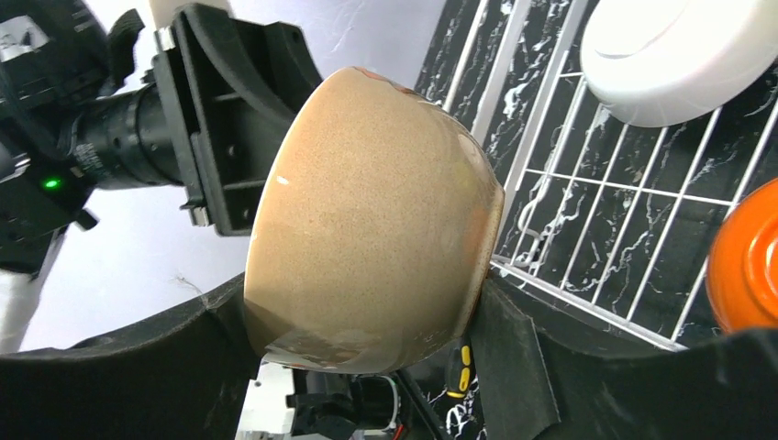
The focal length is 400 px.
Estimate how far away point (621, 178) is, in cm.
31.6
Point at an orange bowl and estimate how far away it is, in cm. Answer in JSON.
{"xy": [744, 251], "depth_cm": 16.1}
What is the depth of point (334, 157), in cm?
10.6
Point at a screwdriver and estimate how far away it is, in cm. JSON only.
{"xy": [461, 367], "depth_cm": 40.1}
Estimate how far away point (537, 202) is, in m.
0.386
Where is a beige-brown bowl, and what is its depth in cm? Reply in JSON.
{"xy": [376, 224], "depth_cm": 10.6}
